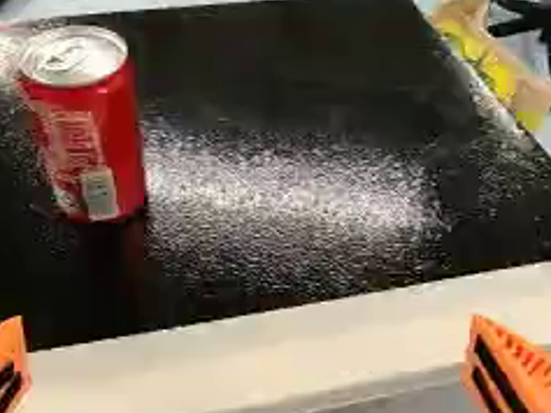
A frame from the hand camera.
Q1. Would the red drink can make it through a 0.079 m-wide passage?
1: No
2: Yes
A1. 2

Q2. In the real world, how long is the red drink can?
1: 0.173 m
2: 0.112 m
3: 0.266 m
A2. 2

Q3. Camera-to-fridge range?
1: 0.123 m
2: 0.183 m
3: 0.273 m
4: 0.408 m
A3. 4

